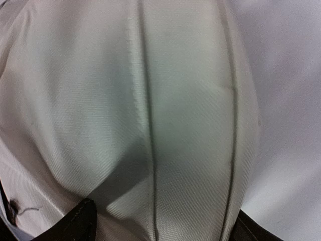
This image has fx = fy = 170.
Where does the bag at pixel <151, 100> sit laterally compared with the fingertips? Reply in plain English. Answer: 0.5 cm left, approximately.
What is the projected distance from the fingertips to the bag at pixel <151, 100> along the approach direction? Reply in plain English. Answer: Close to 2.9 cm.
